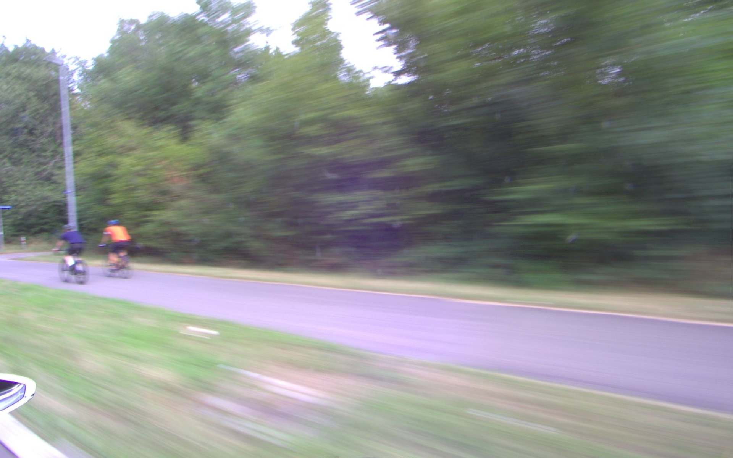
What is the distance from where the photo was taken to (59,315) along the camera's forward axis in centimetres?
735

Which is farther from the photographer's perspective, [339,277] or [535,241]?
[339,277]

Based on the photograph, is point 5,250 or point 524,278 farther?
point 5,250

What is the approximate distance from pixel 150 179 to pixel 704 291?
1749 centimetres

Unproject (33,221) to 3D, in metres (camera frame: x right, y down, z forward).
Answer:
(-27.99, -1.16, 31.46)

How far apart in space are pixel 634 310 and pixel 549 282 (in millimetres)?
1542

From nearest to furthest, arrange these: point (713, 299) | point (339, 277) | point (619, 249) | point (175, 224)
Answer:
point (713, 299) < point (619, 249) < point (339, 277) < point (175, 224)

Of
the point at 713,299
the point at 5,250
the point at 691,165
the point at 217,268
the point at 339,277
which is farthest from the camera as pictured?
the point at 5,250

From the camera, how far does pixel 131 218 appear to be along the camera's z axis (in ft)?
54.3

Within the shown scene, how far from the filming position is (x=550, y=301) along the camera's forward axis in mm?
6283

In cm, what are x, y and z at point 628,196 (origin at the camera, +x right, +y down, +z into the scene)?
(516, -75, 739)

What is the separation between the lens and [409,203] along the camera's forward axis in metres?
9.32

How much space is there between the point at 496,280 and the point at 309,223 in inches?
221

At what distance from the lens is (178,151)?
566 inches

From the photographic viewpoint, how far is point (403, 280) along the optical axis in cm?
854

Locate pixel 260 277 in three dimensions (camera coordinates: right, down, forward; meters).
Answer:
(-2.82, 1.06, 9.92)

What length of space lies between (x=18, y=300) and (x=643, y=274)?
13281 mm

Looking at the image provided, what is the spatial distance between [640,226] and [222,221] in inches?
484

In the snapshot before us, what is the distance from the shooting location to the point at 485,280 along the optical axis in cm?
778

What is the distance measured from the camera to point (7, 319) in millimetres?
6697

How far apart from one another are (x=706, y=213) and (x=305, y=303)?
8.21 meters

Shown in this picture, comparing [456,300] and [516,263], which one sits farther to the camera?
[516,263]

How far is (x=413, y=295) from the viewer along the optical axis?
24.3ft
